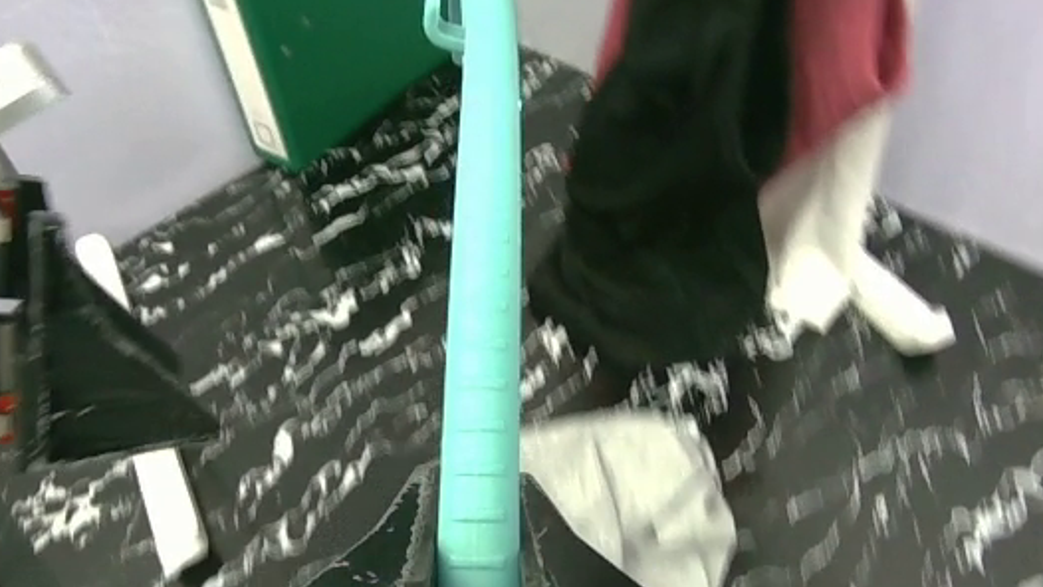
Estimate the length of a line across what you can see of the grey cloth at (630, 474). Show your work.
Actual size ≈ 13.5 cm
Edges: (561, 420), (733, 554)
Apparent size = √((733 - 561)² + (554 - 420)²) = 218 px
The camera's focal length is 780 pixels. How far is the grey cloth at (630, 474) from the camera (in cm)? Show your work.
Depth = focal length · actual size / apparent size = 780 · 13.5 / 218 = 48.3 cm
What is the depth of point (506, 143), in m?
0.130
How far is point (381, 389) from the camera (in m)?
0.604
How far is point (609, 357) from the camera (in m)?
0.601
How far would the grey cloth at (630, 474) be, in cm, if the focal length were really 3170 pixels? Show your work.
Depth = focal length · actual size / apparent size = 3170 · 13.5 / 218 = 196.3 cm
